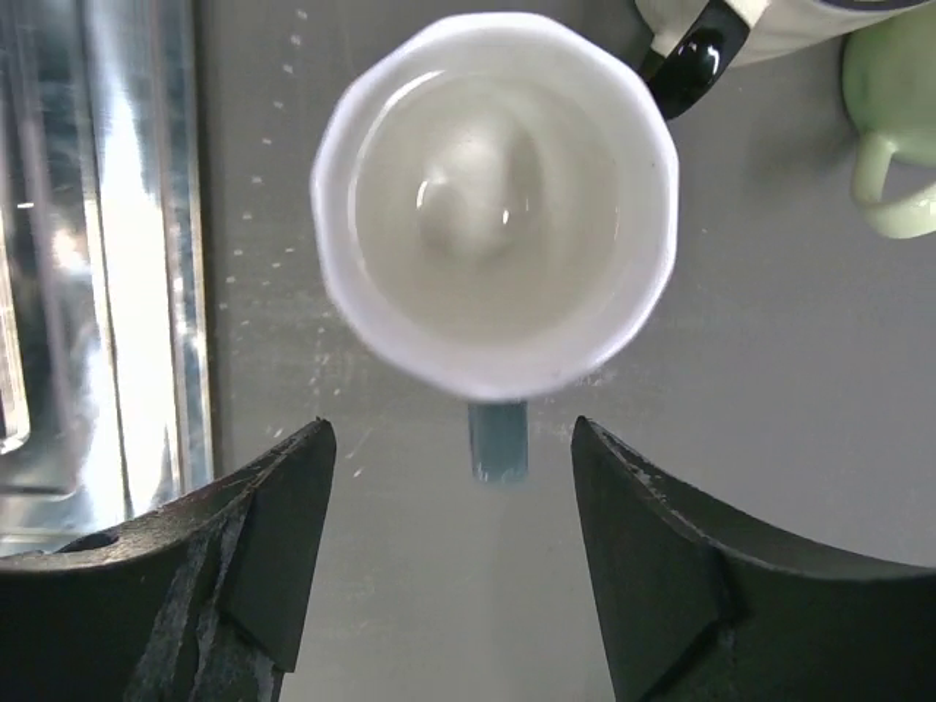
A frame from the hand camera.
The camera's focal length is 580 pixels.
(1) Which direction would be a mistaken instruction for sliding from the pale green cup over to the white faceted ceramic mug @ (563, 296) in this image, left or right?
Solution: Right.
(2) In pixel coordinates, is x of the white faceted ceramic mug minus x of the pale green cup positive or negative?
Solution: Negative.
(3) Starting at the camera, which would the arm touch after the shorter straight move, the pale green cup or the white faceted ceramic mug?
Solution: The white faceted ceramic mug.
